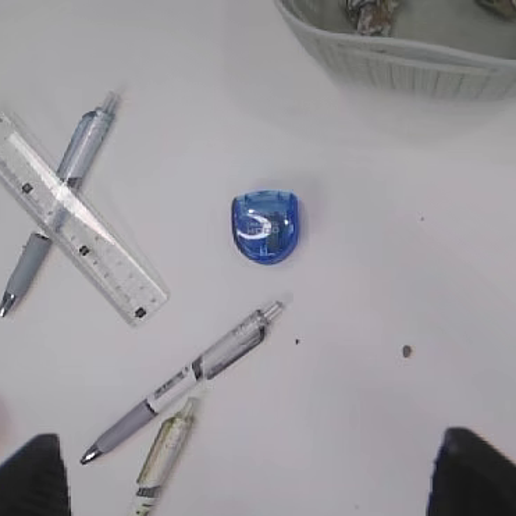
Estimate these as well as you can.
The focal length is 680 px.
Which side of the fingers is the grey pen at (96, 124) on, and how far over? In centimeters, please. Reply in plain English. The left/right gap between the gripper fingers and the grey pen at (96, 124) measures 8.2 cm left.
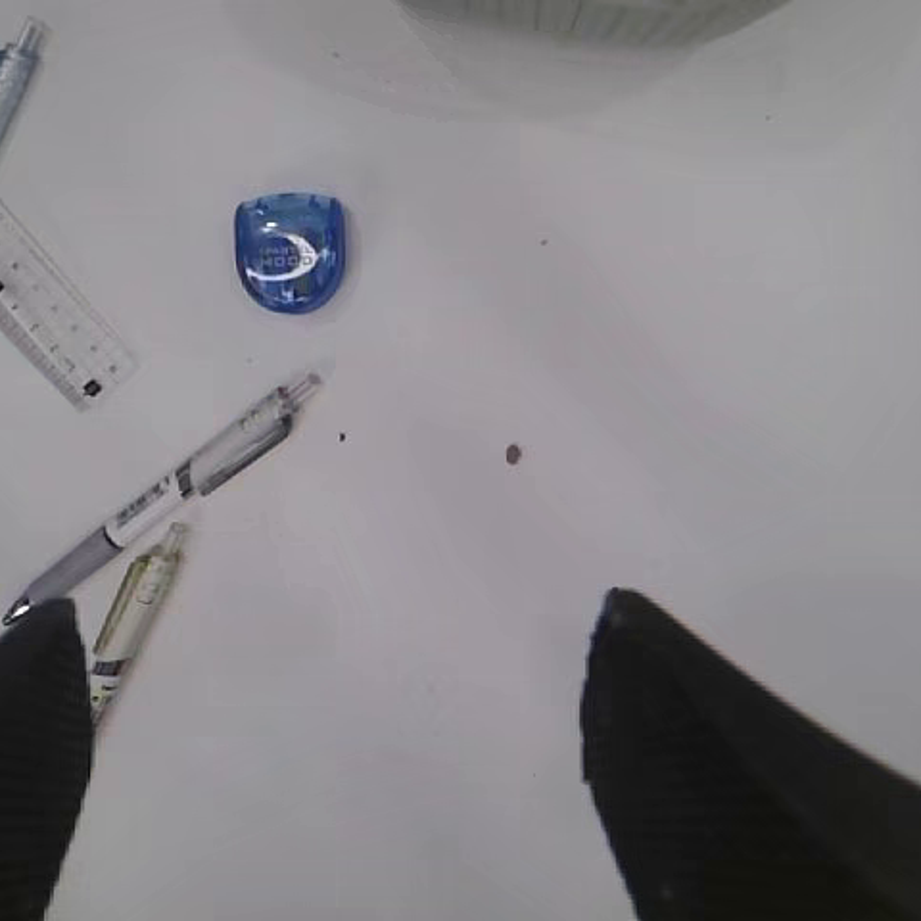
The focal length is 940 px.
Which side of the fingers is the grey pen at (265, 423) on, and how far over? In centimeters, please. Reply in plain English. The left/right gap between the gripper fingers and the grey pen at (265, 423) measures 1.9 cm left.
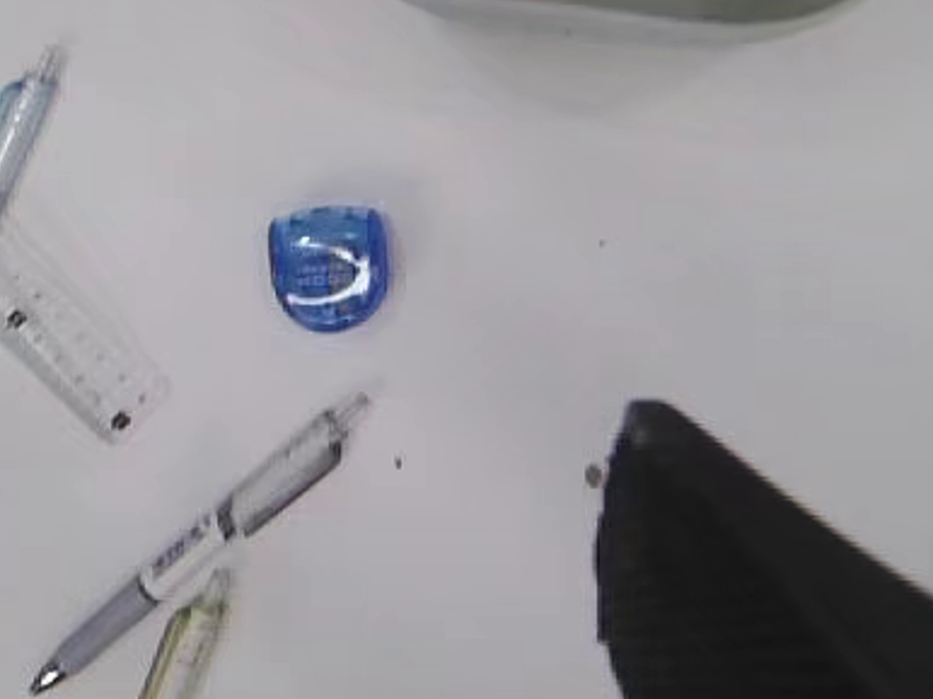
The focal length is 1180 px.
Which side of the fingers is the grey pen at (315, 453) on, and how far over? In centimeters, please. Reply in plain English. The left/right gap between the gripper fingers and the grey pen at (315, 453) measures 1.4 cm right.
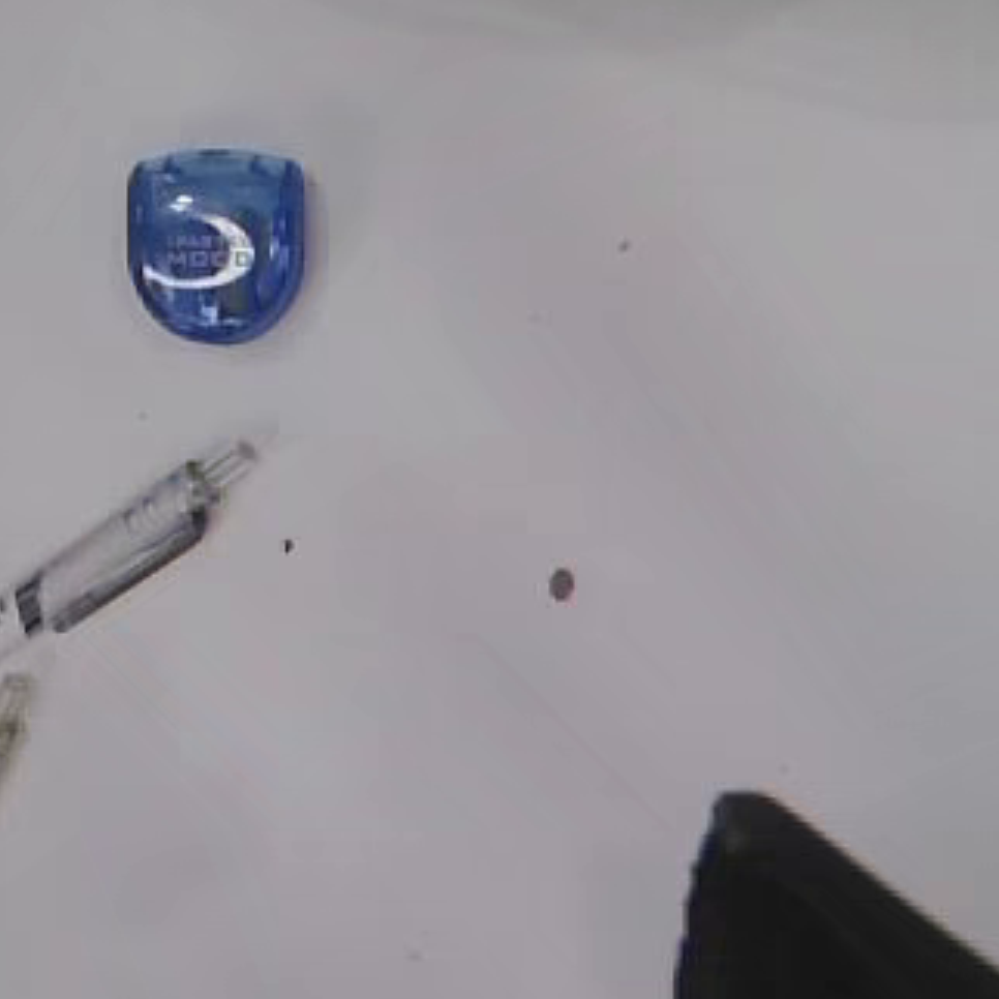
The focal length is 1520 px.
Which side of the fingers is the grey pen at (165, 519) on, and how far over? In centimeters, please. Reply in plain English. The left/right gap between the gripper fingers and the grey pen at (165, 519) measures 1.9 cm left.
